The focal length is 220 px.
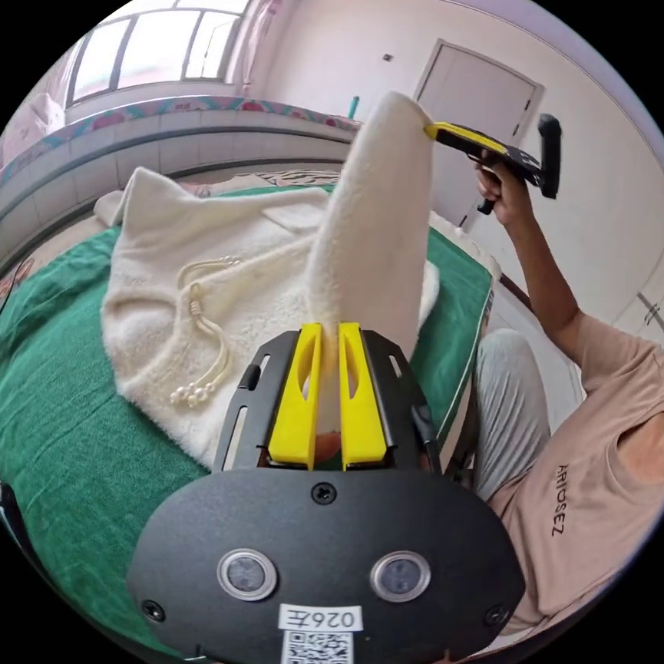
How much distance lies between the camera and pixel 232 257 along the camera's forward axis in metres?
0.392

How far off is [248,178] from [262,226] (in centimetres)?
48.4

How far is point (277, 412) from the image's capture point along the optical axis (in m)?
0.075

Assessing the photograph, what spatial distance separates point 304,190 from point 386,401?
74.1 cm

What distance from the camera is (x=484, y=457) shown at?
0.372 meters

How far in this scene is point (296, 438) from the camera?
0.067 m

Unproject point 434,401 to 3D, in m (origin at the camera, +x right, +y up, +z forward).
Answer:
(0.179, -0.122, 0.343)

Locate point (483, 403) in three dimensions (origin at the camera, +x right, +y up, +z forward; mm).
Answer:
(337, -159, 395)

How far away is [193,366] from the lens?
25.7cm

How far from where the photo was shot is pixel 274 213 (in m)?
0.527

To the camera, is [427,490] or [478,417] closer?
[427,490]

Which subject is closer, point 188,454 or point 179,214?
point 188,454

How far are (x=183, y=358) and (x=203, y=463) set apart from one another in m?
0.141

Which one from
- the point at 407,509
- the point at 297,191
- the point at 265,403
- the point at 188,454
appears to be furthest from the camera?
the point at 297,191

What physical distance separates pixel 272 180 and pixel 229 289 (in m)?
0.702

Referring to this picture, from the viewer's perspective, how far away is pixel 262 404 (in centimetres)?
7.6

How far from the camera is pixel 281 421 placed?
0.072m

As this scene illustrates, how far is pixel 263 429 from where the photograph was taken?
68 millimetres

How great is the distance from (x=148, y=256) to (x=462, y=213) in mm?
2659

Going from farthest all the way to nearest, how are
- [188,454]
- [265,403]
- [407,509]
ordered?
1. [188,454]
2. [265,403]
3. [407,509]

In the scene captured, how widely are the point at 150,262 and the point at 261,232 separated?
0.856ft

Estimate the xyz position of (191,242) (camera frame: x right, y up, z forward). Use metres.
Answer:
(-0.305, 0.194, 0.386)

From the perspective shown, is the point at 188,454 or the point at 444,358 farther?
the point at 444,358
